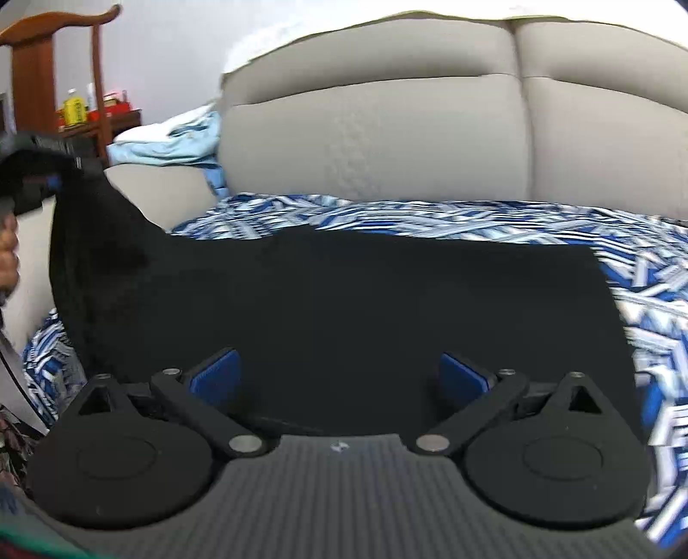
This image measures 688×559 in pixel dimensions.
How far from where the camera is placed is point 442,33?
1.501ft

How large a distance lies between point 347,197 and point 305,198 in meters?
0.086

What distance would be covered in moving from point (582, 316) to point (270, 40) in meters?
0.789

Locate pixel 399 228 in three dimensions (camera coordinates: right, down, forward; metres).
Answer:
(0.067, -0.062, 0.385)

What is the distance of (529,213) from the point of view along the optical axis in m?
0.425

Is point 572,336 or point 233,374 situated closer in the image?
point 233,374

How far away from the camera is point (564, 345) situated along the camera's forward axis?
6.95 inches

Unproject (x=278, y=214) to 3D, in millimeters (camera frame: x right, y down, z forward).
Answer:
(-112, -111, 533)

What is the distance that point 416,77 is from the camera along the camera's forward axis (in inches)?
20.32

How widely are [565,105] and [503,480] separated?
624mm

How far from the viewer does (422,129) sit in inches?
20.06

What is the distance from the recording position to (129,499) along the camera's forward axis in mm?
34

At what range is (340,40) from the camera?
52.1 cm

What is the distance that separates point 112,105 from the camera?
103.2cm

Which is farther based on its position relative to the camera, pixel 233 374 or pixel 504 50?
pixel 504 50

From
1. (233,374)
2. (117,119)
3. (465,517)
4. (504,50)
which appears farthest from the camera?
(117,119)

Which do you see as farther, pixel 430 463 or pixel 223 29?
pixel 223 29

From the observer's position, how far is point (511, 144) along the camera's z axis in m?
0.471

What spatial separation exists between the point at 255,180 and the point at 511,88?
565 millimetres

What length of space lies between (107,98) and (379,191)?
1413 mm

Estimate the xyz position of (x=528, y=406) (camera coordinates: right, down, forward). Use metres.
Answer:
(0.054, 0.037, 0.078)

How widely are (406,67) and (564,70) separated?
1.030 ft

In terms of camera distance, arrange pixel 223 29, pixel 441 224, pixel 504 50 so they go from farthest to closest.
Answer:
pixel 223 29
pixel 504 50
pixel 441 224
